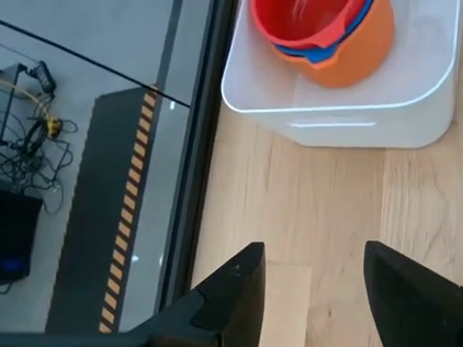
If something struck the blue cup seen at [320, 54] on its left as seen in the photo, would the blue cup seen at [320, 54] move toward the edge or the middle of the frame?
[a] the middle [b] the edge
[b]
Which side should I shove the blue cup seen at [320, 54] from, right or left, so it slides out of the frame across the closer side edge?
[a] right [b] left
[b]
